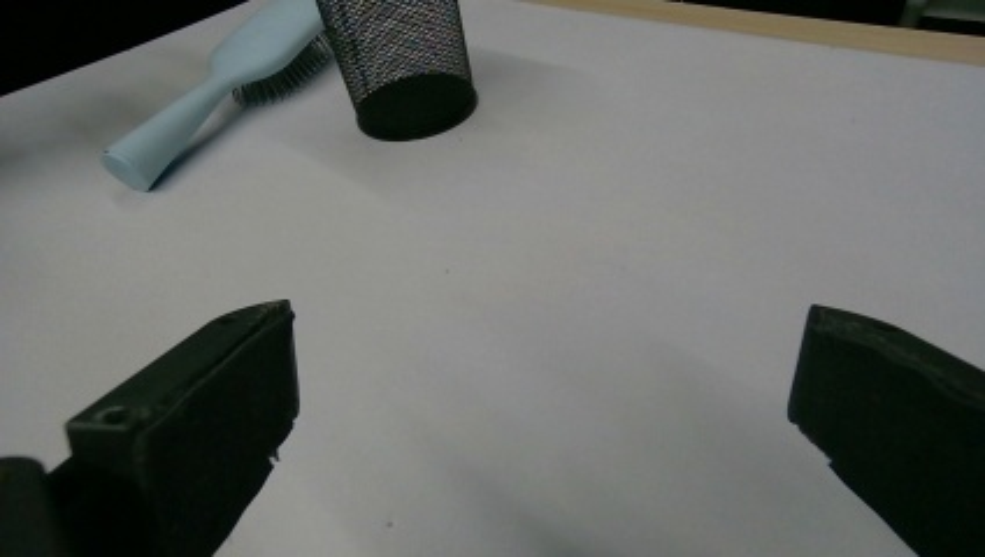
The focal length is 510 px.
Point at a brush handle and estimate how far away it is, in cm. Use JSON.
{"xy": [138, 156], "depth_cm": 31.0}
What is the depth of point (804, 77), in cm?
30.2
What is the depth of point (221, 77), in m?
0.362
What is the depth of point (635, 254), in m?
0.221
